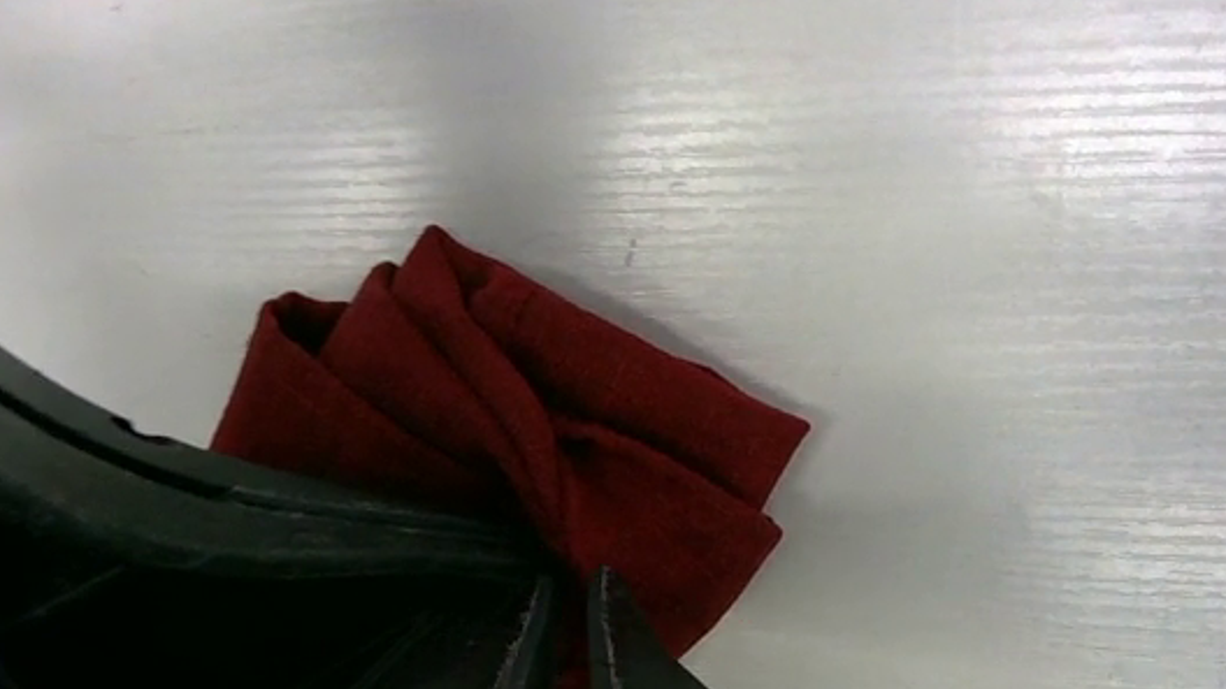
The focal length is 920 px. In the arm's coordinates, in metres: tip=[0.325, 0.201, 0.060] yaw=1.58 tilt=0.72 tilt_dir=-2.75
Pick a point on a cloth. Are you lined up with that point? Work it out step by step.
Cloth: at (467, 390)
Where the gripper would land if lowered straight down: (571, 596)
Gap right in the picture ≈ -0.021 m
Gap up in the picture ≈ 0.031 m
Picture right, in the arm's axes = (cos(yaw), sin(yaw)) = (cos(1.58), sin(1.58)) = (-0.009, 1.000)
Picture up, in the arm's axes = (-sin(yaw), cos(yaw)) = (-1.000, -0.009)
Move = gap right · picture right + gap up · picture up = -0.021 · (-0.009, 1.000) + 0.031 · (-1.000, -0.009) = (-0.031, -0.021) m
Goal = tip + move = (0.325, 0.201) + (-0.031, -0.021) = (0.294, 0.180) m
Length of the move = √((-0.031)² + (-0.021)²) = 0.037 m
Lined up (within 0.02 m)? 0.037 ≥ 0.02, so no
